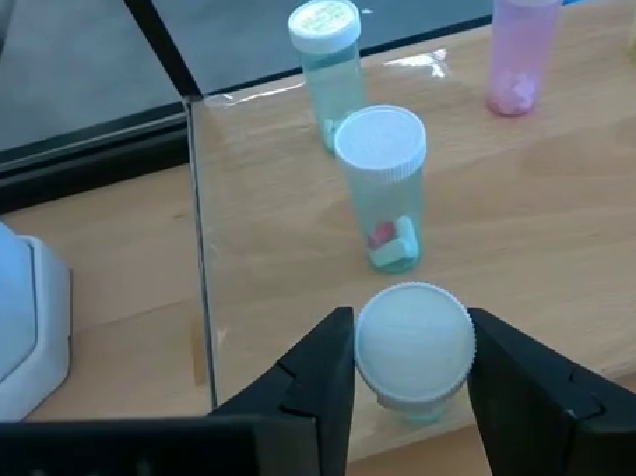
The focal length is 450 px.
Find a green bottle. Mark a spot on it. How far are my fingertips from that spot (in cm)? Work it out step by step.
Where the fingertips would meet: pixel (410, 334), depth ≈ 11.0 cm
Green bottle: pixel (414, 351), depth ≈ 9.7 cm
Ahead = object depth - fingertip depth = 9.7 - 11.0 = -1.3 cm
Right of the fingertips ≈ 0.0 cm
Down from the fingertips ≈ 0.1 cm
Distance = √(ahead² + right² + down²) = √((-1.3)² + 0.0² + 0.1²) = 1.3 cm
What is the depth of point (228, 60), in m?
1.788
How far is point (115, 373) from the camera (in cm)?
21.4
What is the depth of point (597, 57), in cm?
22.6
